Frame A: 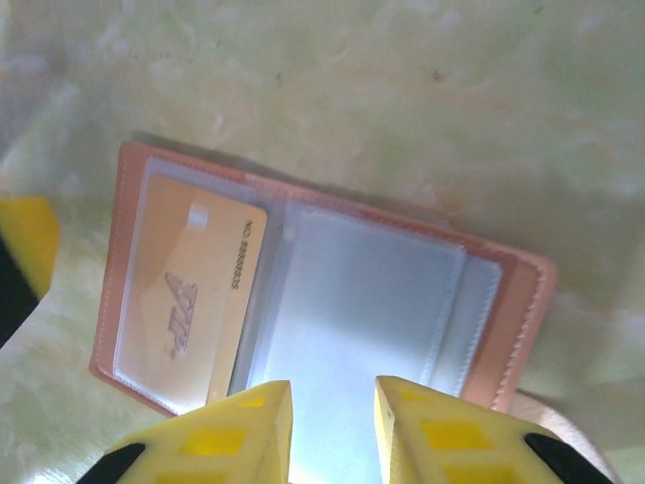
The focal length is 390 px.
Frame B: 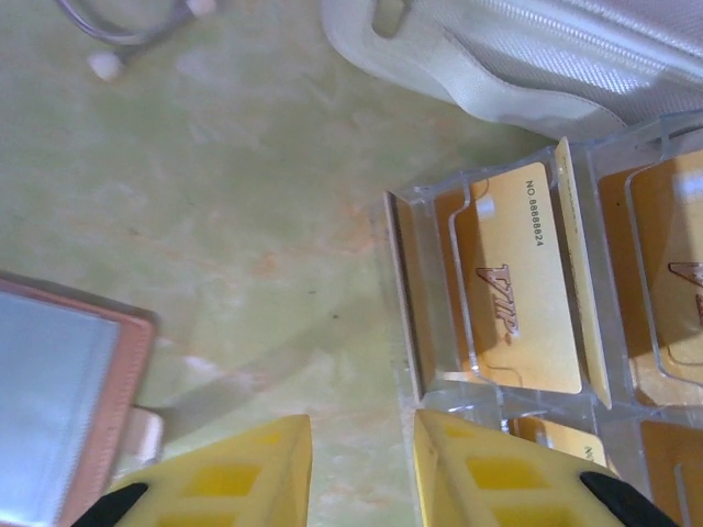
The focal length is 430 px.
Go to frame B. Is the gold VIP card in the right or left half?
Right

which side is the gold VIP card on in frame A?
Left

